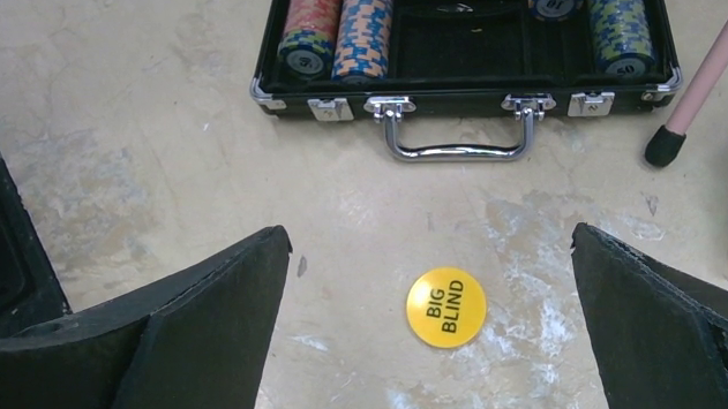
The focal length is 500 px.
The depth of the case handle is 34.4 cm.
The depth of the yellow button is 31.4 cm.
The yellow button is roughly 5.0 cm across.
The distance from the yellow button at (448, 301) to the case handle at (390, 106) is 13.5 cm.
